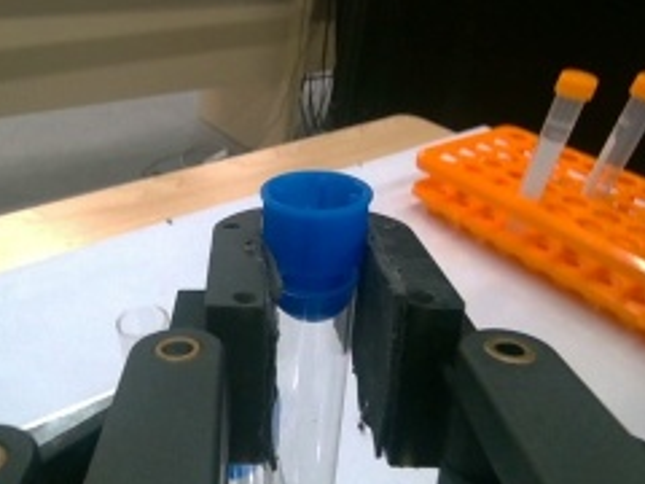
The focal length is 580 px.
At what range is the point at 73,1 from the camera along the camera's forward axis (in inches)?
53.01

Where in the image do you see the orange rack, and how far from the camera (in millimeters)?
(616, 254), 366 millimeters

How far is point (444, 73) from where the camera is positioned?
1402 mm

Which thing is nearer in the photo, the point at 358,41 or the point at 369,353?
the point at 369,353

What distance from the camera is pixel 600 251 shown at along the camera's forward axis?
0.371 m

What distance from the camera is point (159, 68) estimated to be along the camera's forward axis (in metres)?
1.585

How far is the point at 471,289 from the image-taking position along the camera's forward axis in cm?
39.5

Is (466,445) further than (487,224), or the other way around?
(487,224)

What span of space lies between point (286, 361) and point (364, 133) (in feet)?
1.900

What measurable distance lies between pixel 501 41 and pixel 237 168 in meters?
0.924

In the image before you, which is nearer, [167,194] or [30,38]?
[167,194]

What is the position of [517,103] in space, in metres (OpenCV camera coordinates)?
(0.400, -0.289, 1.285)

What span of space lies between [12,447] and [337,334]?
0.186 ft

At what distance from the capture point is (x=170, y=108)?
239.2 cm

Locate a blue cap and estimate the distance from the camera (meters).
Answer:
(318, 243), 0.095 meters

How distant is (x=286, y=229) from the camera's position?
9.5 centimetres

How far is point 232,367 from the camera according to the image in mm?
78

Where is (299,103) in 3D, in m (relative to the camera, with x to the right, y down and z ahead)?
(-0.080, -0.447, 1.897)

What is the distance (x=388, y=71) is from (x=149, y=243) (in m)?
1.199
